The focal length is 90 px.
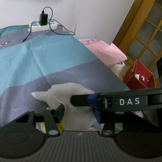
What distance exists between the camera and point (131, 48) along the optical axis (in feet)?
3.723

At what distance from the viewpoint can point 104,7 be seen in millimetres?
603

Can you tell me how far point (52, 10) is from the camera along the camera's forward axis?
0.415 m

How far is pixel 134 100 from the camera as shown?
66mm

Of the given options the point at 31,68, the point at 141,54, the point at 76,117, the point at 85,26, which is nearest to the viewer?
the point at 76,117

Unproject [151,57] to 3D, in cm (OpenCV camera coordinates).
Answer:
(94.9, -32.1, 96.1)

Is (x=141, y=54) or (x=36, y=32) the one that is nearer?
(x=36, y=32)

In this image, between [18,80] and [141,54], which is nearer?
[18,80]

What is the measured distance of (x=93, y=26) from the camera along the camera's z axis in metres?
0.749

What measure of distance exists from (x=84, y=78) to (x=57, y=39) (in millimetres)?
236

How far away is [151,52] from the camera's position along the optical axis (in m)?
0.928

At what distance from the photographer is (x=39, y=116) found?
3.29 inches

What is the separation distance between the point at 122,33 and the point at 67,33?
994mm

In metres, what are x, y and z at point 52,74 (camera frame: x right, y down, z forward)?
(-0.080, -0.020, 0.255)

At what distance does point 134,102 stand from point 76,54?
314 millimetres

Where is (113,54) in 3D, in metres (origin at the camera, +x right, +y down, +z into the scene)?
(0.227, -0.180, 0.595)

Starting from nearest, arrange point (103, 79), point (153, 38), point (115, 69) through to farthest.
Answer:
1. point (103, 79)
2. point (115, 69)
3. point (153, 38)

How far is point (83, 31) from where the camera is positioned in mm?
736

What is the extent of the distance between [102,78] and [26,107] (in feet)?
0.806

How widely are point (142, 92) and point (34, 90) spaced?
8.50 inches

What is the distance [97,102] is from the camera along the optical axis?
0.089 meters

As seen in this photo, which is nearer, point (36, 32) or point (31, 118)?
point (31, 118)

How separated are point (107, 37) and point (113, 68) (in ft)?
2.138
